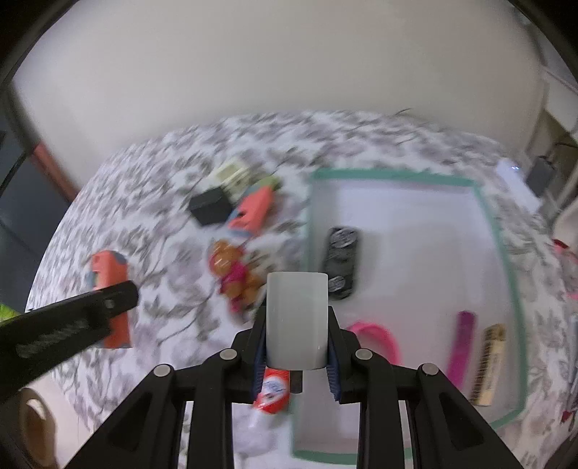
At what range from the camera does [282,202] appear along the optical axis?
0.280 m

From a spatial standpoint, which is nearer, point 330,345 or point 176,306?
point 330,345

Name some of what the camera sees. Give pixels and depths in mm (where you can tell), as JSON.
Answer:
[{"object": "counter", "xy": [162, 173], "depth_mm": 384}, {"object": "ring", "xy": [382, 331]}, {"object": "beaker", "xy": [296, 318]}, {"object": "box", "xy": [211, 209], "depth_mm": 255}, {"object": "flat block", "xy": [252, 213], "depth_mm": 251}, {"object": "strip", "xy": [461, 346], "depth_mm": 148}]

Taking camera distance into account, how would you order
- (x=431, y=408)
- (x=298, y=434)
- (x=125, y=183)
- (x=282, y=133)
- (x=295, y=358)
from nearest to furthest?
(x=431, y=408), (x=295, y=358), (x=298, y=434), (x=282, y=133), (x=125, y=183)

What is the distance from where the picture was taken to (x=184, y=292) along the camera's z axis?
23.5 centimetres

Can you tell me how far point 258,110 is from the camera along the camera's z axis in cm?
45.1

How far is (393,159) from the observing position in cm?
29.5

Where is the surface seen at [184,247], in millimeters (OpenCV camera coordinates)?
(-143, -9, 269)

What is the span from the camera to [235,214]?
0.843ft

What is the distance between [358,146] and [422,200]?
0.143 metres

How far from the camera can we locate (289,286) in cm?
9.7

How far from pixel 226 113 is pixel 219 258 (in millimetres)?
461

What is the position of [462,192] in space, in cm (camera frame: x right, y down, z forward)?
(23.8, -8.8, 23.8)

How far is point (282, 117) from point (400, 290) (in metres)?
0.411

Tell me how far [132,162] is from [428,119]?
0.763 metres

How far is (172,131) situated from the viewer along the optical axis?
1.704 ft

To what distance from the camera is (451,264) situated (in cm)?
19.9

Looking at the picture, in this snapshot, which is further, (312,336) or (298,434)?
(298,434)
